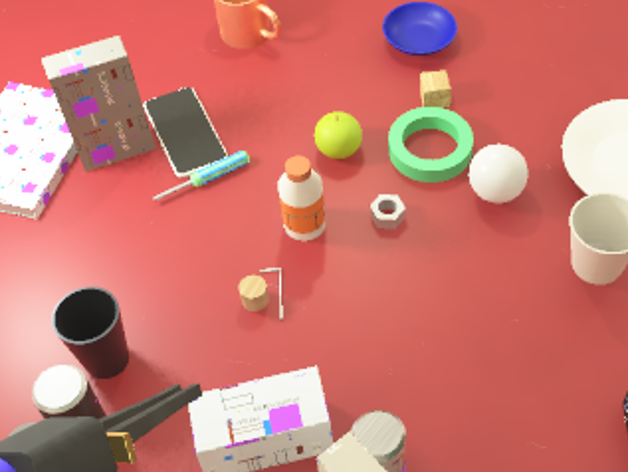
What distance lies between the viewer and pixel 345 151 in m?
1.30

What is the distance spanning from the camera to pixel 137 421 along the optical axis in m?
0.80

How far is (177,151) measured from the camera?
134.9 centimetres

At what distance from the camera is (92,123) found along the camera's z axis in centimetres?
128.9

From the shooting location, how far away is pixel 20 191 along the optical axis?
4.298ft

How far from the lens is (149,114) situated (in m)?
1.39

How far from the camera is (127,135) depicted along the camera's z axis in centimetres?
132.7

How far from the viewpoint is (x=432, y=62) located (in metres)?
1.43
